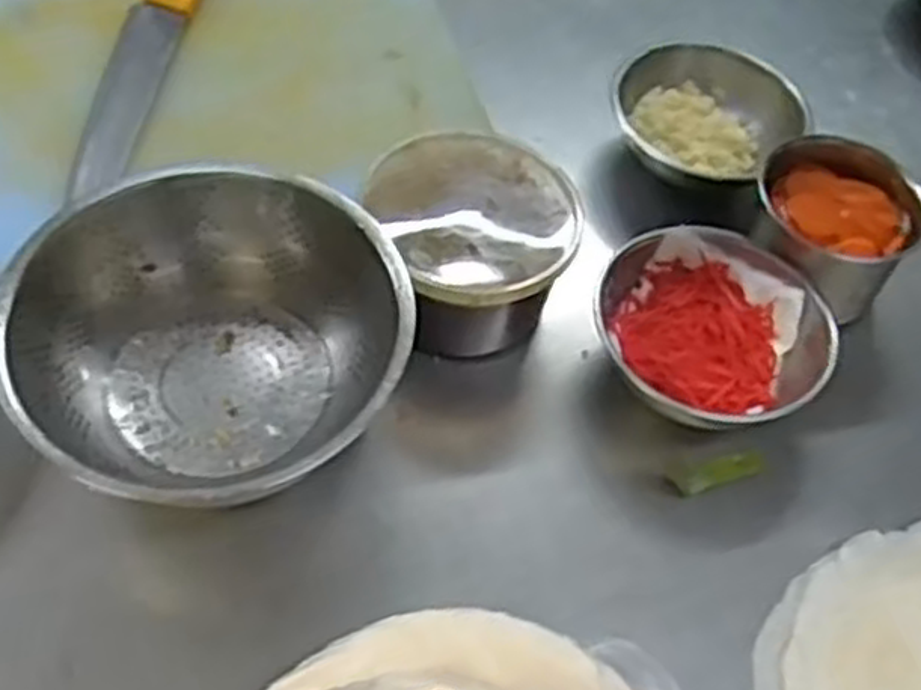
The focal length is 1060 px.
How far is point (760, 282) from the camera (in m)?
0.700
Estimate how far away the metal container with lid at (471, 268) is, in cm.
72.6
